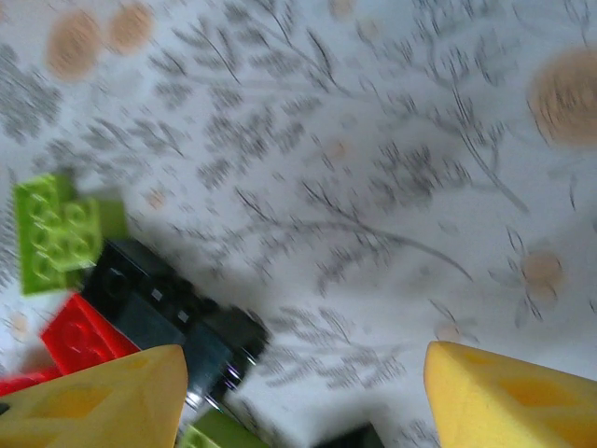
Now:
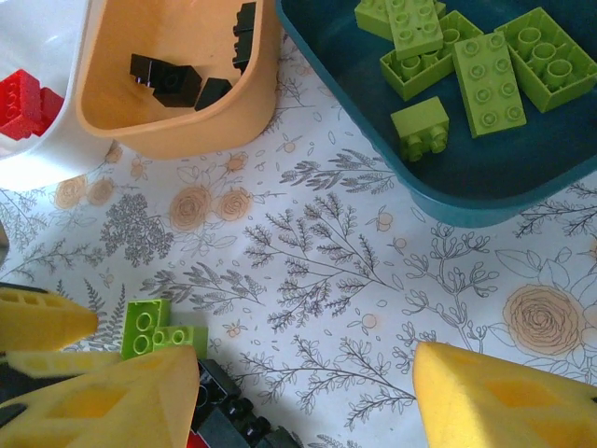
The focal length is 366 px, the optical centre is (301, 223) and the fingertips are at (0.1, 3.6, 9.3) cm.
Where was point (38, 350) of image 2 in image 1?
out of view
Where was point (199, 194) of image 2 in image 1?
[80, 24]
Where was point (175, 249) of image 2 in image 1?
[65, 108]
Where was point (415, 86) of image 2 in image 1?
out of view
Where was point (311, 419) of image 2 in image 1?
[269, 290]
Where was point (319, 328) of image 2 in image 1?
[265, 172]
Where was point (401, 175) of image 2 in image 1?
out of view
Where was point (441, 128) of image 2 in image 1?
out of view
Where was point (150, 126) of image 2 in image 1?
out of view
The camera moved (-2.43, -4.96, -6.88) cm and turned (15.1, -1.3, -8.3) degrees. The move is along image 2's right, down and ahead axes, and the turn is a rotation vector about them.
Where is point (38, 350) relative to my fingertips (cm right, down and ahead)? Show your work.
Match in image 1: out of view, so can't triangulate
Depth by eye ≈ 22.3 cm
Right of the camera ≈ -16.3 cm
Down from the camera ≈ 7.8 cm
From the fingertips = (right, down, depth) - fingertips = (-16.3, 7.8, 22.3) - (0.1, 3.6, 9.3) = (-16.4, 4.2, 13.0) cm
Between the fingers? no
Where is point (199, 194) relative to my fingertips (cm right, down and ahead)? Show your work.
Match in image 1: (80, 24)
Lens distortion: small
Without the rotation = (80, 24) rotated by (-15.1, 1.3, 8.3) degrees = (134, 112)
Disparity in y = 112 - 194 = -82 px
Pixels from centre = 112 - 223 = -111 px
Depth = (focal length × move down - pixels from centre × move ahead) / disparity = (366 × (-4.96) - (-111) × (-6.88)) / (-82) = (-1815.36 - 763.68) / (-82) = -2579.04 / (-82) = 31.5 cm
Right of the camera = (x - centre x) × depth / focal length = (199 - 301) × 31.5 / 366 = -8.8 cm
Down from the camera = (y - centre y) × depth / focal length = (194 - 223) × 31.5 / 366 = -2.5 cm
From the fingertips = (right, down, depth) - fingertips = (-8.8, -2.5, 31.5) - (0.1, 3.6, 9.3) = (-8.9, -6.1, 22.2) cm
Between the fingers? no
